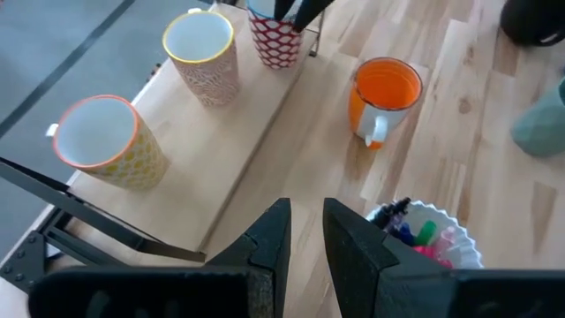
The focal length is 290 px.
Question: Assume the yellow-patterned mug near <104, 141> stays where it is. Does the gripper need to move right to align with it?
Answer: No

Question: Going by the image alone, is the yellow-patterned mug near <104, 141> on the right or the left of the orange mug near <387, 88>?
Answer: left

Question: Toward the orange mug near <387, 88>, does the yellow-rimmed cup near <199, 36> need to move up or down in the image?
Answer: down

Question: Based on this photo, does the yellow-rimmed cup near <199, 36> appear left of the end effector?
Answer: Yes

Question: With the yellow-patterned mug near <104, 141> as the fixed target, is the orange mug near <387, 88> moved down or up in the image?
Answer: down

